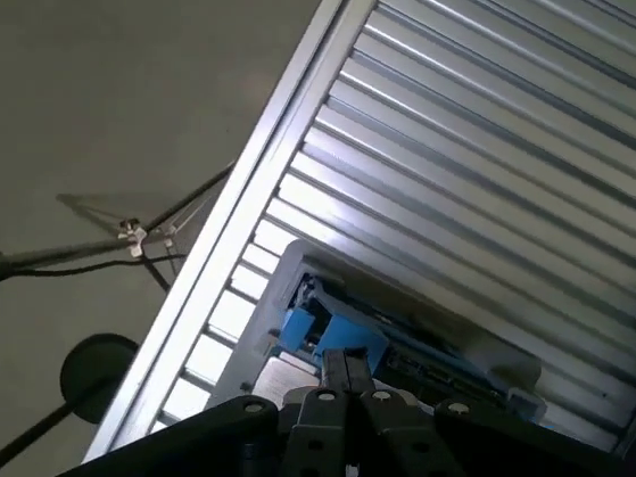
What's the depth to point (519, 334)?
The depth is 35.2 centimeters.

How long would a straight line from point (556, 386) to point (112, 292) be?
Best guess: 110.9 centimeters.

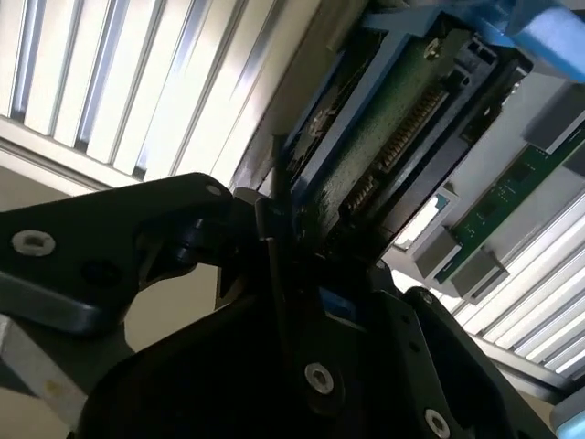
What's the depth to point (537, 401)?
The depth is 36.7 centimeters.

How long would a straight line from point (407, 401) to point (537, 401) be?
Best guess: 40.7 centimeters.

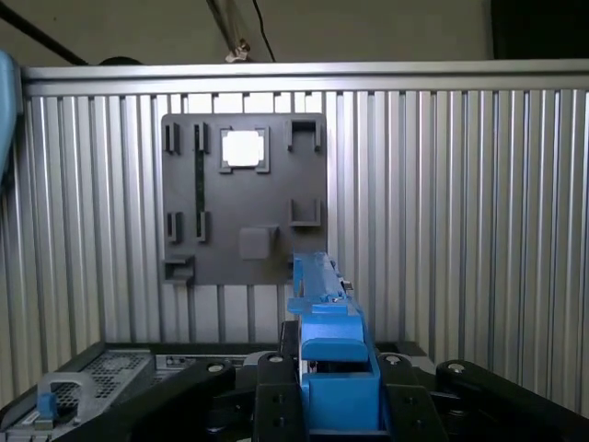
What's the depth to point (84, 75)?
The depth is 46.3 centimeters.

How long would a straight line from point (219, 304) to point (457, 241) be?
Best guess: 32.2 centimeters.

